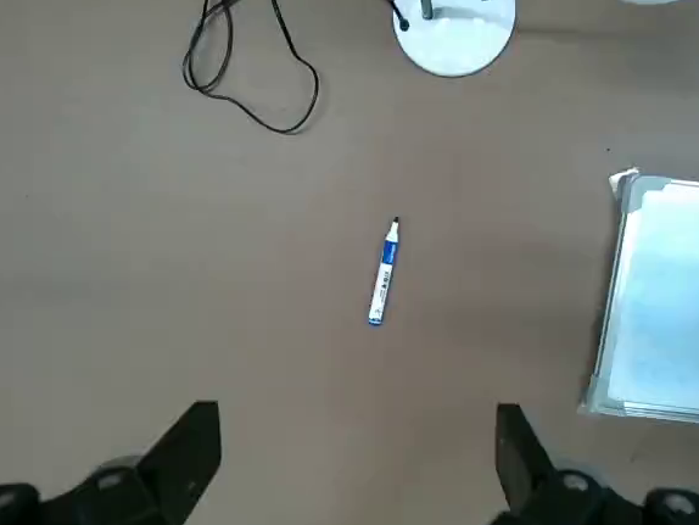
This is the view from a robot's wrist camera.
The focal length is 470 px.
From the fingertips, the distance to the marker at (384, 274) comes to 42 centimetres.
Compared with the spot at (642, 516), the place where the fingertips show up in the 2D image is higher.
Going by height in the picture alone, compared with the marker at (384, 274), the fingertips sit lower.
